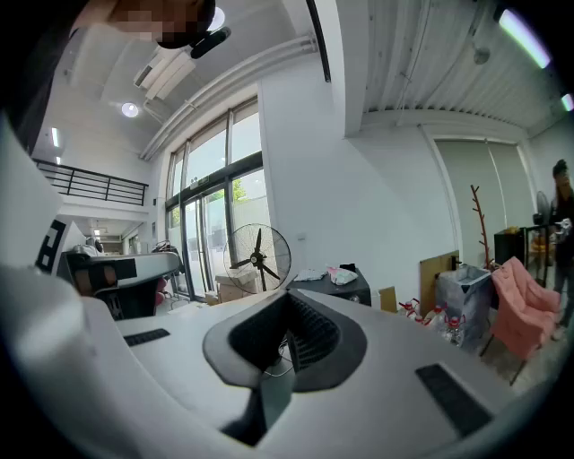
**distance camera the spot at x=398, y=206**
Approx. 4.6 feet

**Camera distance of the dark cabinet at x=339, y=290?**
Approx. 2.8 feet

**Which has the larger depth value, the spot at x=181, y=209 or the spot at x=327, y=194?**
The spot at x=181, y=209

**Is the standing fan at x=256, y=256 less than 7.9 feet out from the lens? Write 1 for yes and 0 for no.**
1

